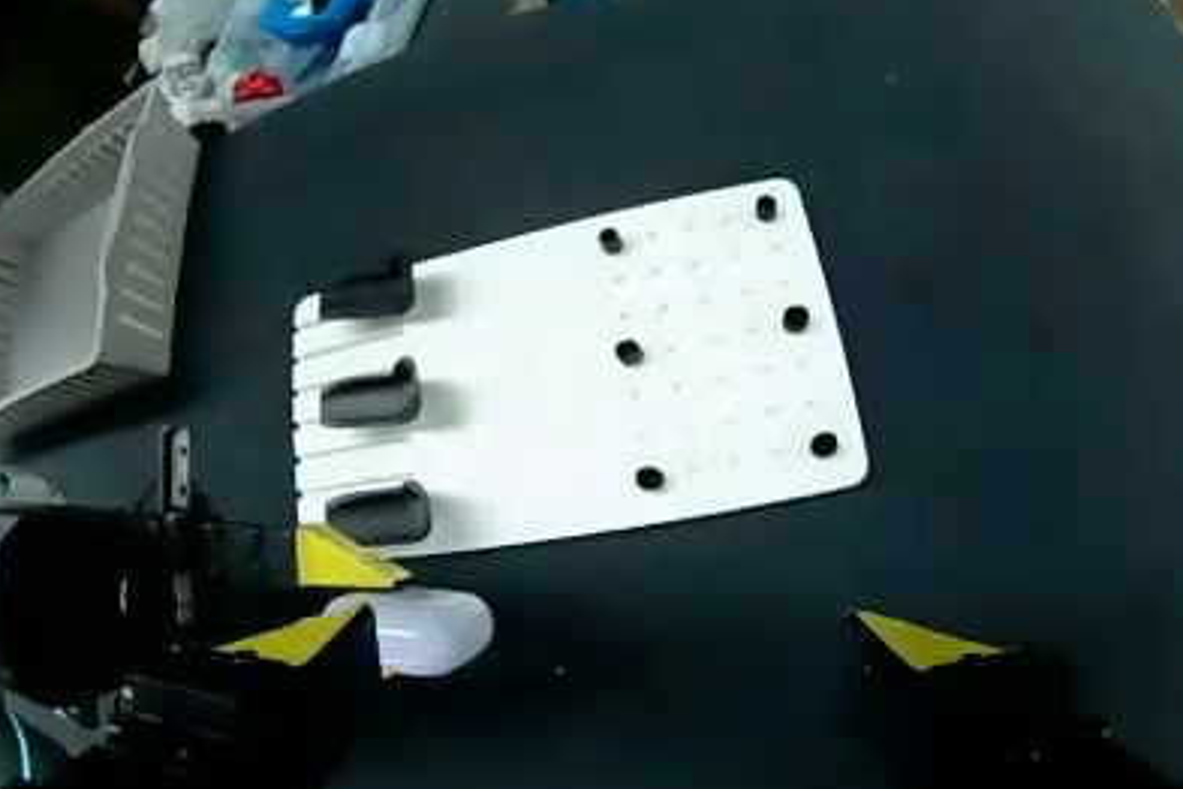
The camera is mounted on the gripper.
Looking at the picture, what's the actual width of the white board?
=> Side to side, the width of the white board is about 155 mm.
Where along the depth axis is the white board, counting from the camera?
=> The white board lies at roughly 307 mm from the camera.
